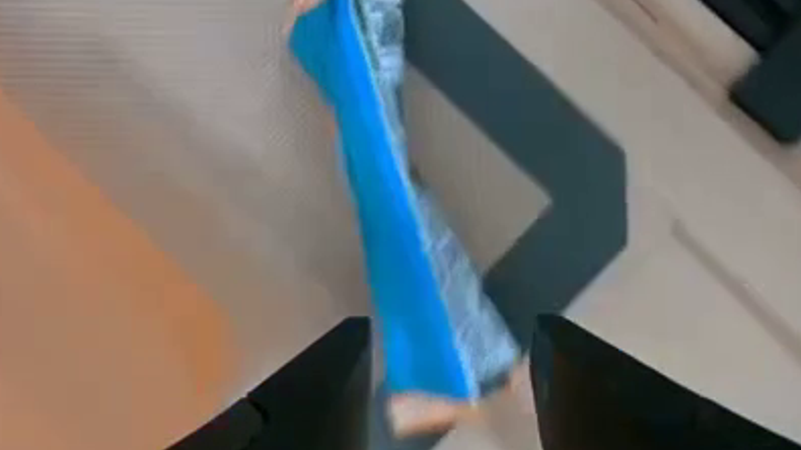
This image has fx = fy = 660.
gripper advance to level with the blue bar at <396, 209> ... 0.080 m
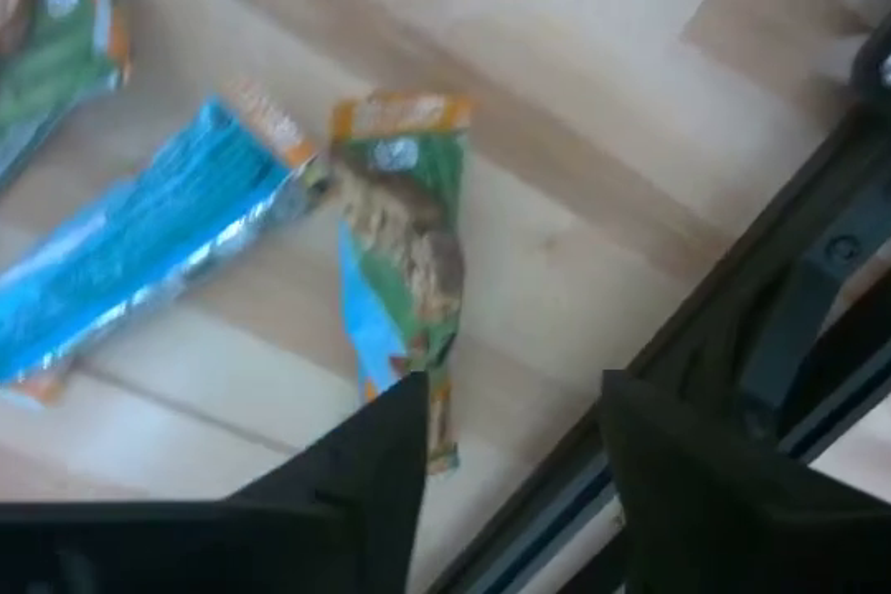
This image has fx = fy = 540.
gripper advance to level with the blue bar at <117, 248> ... 0.043 m
